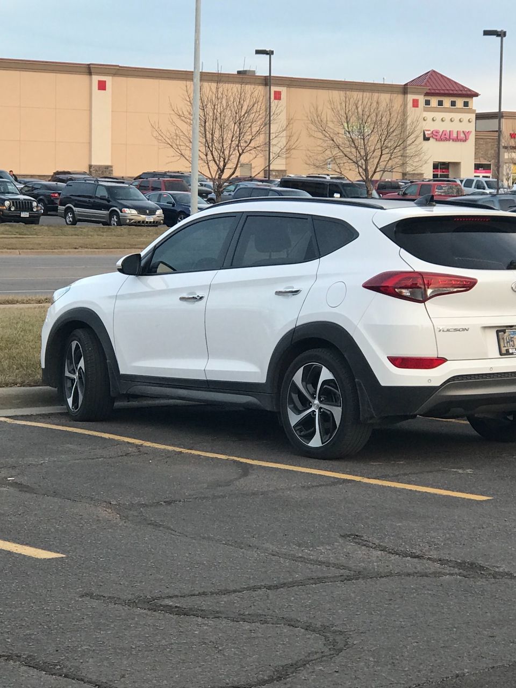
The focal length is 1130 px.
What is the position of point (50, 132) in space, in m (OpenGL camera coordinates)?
(-13.81, 14.09, -75.50)

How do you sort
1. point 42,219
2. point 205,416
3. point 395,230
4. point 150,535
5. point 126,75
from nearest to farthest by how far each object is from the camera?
point 150,535, point 395,230, point 205,416, point 42,219, point 126,75

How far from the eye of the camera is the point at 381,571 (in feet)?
16.7

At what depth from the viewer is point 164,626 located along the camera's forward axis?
4324mm

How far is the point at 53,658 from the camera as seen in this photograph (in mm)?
3996

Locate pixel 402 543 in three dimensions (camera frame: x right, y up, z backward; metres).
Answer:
(0.71, -0.98, -5.56)

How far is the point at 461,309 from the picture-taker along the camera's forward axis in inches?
283

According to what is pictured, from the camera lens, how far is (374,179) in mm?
78250

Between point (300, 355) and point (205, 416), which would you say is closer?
point (300, 355)

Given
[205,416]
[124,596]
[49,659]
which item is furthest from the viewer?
[205,416]

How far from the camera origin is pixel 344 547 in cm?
548

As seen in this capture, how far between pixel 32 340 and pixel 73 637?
8.14m

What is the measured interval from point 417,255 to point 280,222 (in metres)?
1.27

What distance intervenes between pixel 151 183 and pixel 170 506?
50.0 meters

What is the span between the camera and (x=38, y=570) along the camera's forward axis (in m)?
5.09

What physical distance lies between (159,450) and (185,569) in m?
2.91

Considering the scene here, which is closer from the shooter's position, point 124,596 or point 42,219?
point 124,596

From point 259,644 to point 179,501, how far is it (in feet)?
7.73

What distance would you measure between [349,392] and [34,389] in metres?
3.69

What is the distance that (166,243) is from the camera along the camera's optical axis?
8.98 m

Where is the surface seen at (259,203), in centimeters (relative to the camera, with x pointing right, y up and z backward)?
(1, 104, -837)

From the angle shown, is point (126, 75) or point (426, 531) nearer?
point (426, 531)

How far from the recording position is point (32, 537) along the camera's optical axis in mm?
5633
